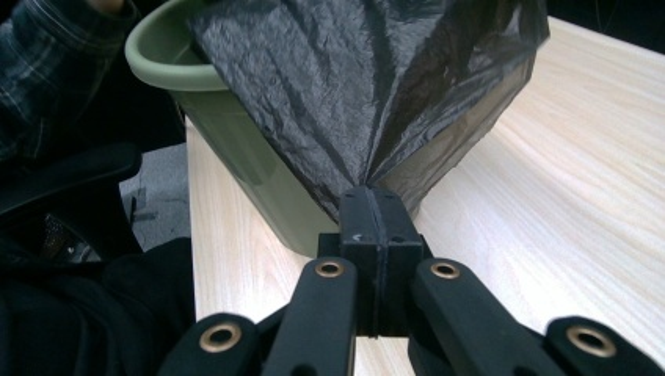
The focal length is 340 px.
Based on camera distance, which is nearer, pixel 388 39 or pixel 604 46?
pixel 388 39

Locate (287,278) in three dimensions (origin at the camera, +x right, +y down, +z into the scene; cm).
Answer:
(-3.9, 7.9, 29.9)

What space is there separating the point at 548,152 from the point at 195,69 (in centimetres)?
33.7

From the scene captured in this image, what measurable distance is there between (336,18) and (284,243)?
0.708 feet

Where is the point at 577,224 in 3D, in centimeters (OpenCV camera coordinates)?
(20.6, 3.1, 28.3)

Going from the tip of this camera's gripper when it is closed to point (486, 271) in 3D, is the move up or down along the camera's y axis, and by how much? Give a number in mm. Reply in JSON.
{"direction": "down", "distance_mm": 61}

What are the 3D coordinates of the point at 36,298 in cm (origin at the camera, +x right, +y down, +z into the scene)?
(-31.0, 11.7, 35.6)

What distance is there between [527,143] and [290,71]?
12.21 inches

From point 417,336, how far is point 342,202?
0.039 metres

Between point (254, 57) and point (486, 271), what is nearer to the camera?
point (254, 57)

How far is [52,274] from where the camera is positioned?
0.422m

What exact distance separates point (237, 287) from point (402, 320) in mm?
251

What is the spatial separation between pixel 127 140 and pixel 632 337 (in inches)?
60.41

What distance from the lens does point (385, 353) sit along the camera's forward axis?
24.3cm

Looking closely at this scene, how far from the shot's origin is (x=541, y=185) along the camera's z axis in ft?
1.039

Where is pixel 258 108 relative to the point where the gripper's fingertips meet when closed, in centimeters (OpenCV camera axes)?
(-3.9, -3.9, 2.7)

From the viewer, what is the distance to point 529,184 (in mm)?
321

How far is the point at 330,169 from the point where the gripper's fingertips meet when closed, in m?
0.019

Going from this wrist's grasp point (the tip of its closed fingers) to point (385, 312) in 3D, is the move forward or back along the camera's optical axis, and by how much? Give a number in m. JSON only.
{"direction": "back", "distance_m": 0.033}

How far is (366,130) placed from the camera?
0.391 feet

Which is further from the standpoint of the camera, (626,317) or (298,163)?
(626,317)

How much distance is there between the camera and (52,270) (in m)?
0.420

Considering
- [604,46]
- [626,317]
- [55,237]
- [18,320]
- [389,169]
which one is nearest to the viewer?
[389,169]

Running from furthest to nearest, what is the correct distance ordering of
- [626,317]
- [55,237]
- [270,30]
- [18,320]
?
1. [55,237]
2. [18,320]
3. [626,317]
4. [270,30]

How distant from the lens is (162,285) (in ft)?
1.407

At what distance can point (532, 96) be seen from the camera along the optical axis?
0.408m

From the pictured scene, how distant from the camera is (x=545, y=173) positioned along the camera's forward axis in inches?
12.84
